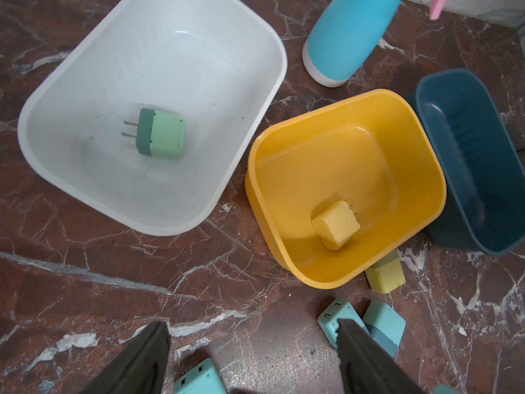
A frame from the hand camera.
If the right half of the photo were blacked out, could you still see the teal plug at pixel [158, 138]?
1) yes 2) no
1)
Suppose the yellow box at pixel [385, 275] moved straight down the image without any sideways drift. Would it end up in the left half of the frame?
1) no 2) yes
1)
